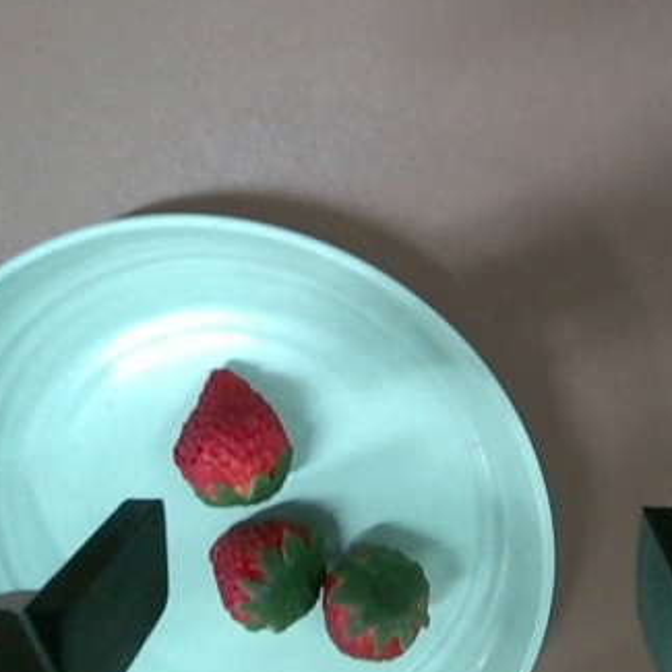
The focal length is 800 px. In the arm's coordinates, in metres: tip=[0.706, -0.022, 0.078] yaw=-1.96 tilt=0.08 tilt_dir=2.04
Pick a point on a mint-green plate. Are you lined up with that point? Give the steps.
Mint-green plate: pixel (15, 385)
Where the gripper would land: (433, 423)
Error right in the image ≈ -0.126 m
Error up in the image ≈ 0.012 m
Image right, in the arm's axes = (cos(yaw), sin(yaw)) = (cos(-1.96), sin(-1.96)) = (-0.379, -0.925)
Image up, in the arm's axes = (-sin(yaw), cos(yaw)) = (0.925, -0.379)
Move = error right · image right + error up · image up = -0.126 · (-0.379, -0.925) + 0.012 · (0.925, -0.379) = (0.059, 0.112) m
New position = tip + move = (0.706, -0.022) + (0.059, 0.112) = (0.765, 0.090) m
Distance to move = √(0.059² + 0.112²) = 0.127 m
Lined up (within 0.02 m)? 0.127 ≥ 0.02, so no
